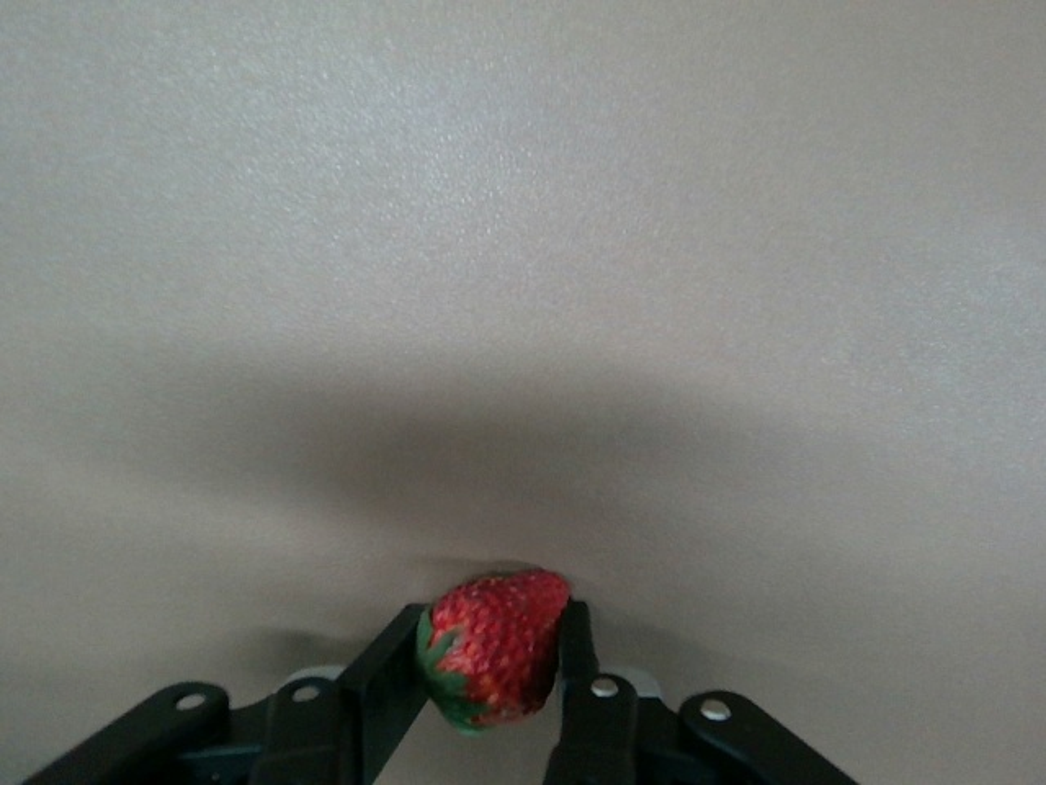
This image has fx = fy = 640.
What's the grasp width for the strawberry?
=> About 3.0 cm.
